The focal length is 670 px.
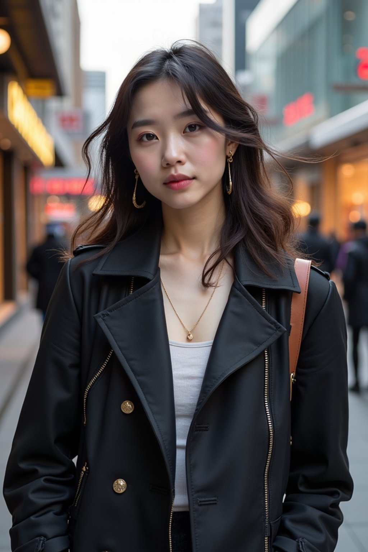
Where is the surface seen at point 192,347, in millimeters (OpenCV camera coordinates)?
(23, 192, 1786)

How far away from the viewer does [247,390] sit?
171 centimetres

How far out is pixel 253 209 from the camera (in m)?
2.01

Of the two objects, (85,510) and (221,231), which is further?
(221,231)

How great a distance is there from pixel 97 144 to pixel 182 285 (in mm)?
572

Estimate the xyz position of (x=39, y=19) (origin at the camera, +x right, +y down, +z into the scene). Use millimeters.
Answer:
(-1942, -3456, 8953)

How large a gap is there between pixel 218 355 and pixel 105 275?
1.28 ft

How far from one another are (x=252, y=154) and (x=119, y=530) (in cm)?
113

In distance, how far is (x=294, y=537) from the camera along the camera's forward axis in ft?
5.64

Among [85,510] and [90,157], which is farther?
[90,157]

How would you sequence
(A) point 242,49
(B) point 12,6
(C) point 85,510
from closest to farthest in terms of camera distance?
(C) point 85,510, (B) point 12,6, (A) point 242,49

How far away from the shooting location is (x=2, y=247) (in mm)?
16406

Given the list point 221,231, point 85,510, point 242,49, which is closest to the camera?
point 85,510

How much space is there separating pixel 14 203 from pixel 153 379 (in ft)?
51.1

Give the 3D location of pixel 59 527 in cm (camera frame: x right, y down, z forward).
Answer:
(-32, 65, 172)

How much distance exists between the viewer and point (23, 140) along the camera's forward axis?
12.1 metres

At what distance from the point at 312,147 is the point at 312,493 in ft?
67.8

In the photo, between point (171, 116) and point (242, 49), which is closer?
point (171, 116)

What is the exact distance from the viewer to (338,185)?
2202 cm

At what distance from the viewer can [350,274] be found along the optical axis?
8156 mm

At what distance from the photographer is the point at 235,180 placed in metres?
2.03

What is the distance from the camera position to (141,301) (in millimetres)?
1815

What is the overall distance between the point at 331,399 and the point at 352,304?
21.6ft
